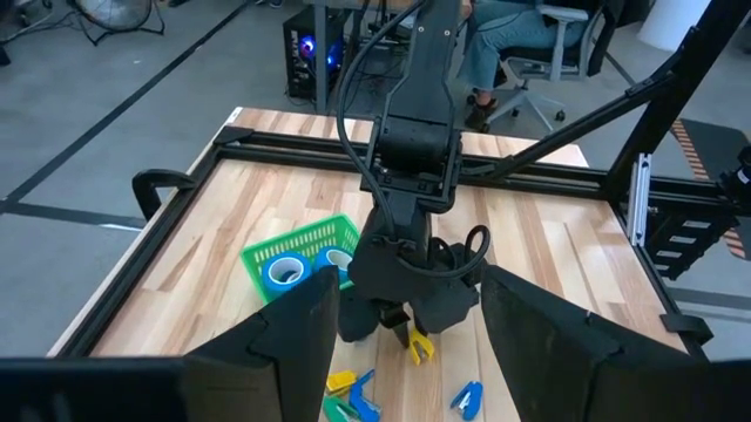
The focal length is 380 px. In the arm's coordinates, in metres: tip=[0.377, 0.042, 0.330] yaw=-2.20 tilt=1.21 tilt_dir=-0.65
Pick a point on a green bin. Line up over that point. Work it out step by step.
Green bin: at (264, 253)
Where the gripper would land: below the image
Offset right in the image ≈ -0.144 m
Offset up in the image ≈ 0.272 m
Image right, in the arm's axes = (cos(yaw), sin(yaw)) = (cos(-2.20), sin(-2.20)) = (-0.589, -0.808)
Image up, in the arm's axes = (-sin(yaw), cos(yaw)) = (0.808, -0.589)
Move = offset right * image right + offset up * image up = -0.144 * (-0.589, -0.808) + 0.272 * (0.808, -0.589) = (0.305, -0.044) m
New position = tip + move = (0.377, 0.042) + (0.305, -0.044) = (0.682, -0.002) m
Distance to move = sqrt(0.305^2 + (-0.044)^2) = 0.308 m
Lined up before the move (within 0.02 m)? 0.308 >= 0.02, so no
